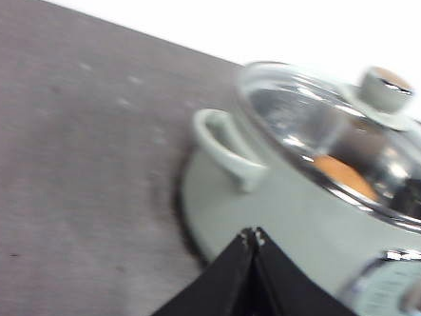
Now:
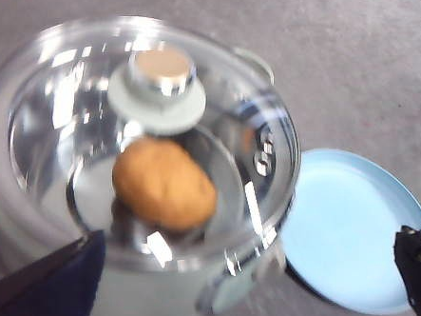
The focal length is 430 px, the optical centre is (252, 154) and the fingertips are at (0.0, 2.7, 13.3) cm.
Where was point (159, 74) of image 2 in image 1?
[389, 77]
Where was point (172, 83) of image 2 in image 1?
[398, 85]
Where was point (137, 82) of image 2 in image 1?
[372, 75]
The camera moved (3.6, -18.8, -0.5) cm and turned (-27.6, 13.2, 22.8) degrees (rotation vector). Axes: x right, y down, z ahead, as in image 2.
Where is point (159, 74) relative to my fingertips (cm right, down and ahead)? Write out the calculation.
In image 1: (389, 77)
Lens distortion: small
Corrected for the turn = (389, 77) rotated by (27.6, -13.2, -22.8) degrees = (212, -207)
Parallax in y = -207 - 74 = -281 px
Pixels from centre = -207 - 154 = -361 px
Depth = (focal length * move down - pixels from centre * move ahead) / parallax = (430 * (-18.8) - (-361) * (-0.5)) / (-281) = (-8084 - 180.5) / (-281) = -8264.5 / (-281) = 29.4 cm
Right of the camera = (x - centre x) * depth / focal length = (159 - 252) * 29.4 / 430 = -6.4 cm
Down from the camera = (y - centre y) * depth / focal length = (74 - 154) * 29.4 / 430 = -5.5 cm
Offset = (right, down, depth) - fingertips = (-6.4, -5.5, 29.4) - (0.0, 2.7, 13.3) = (-6.4, -8.2, 16.1) cm
Between the fingers? no
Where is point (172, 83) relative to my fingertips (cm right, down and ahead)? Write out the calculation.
In image 1: (398, 85)
Lens distortion: small
Corrected for the turn = (398, 85) rotated by (27.6, -13.2, -22.8) degrees = (225, -199)
Parallax in y = -199 - 83 = -282 px
Pixels from centre = -199 - 154 = -353 px
Depth = (focal length * move down - pixels from centre * move ahead) / parallax = (430 * (-18.8) - (-353) * (-0.5)) / (-282) = (-8084 - 176.5) / (-282) = -8260.5 / (-282) = 29.3 cm
Right of the camera = (x - centre x) * depth / focal length = (172 - 252) * 29.3 / 430 = -5.5 cm
Down from the camera = (y - centre y) * depth / focal length = (83 - 154) * 29.3 / 430 = -4.8 cm
Offset = (right, down, depth) - fingertips = (-5.5, -4.8, 29.3) - (0.0, 2.7, 13.3) = (-5.5, -7.5, 16.0) cm
Between the fingers? no
